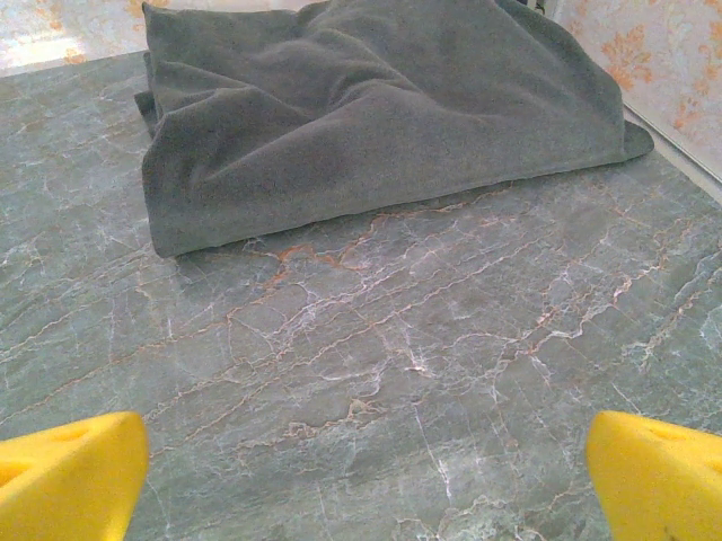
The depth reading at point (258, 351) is 0.18 m.
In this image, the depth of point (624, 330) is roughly 0.17 m.
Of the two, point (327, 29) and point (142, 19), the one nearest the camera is point (327, 29).
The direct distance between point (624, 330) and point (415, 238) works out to 0.10 m.
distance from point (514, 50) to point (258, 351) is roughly 0.22 m
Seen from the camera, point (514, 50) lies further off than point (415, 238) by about 0.05 m.
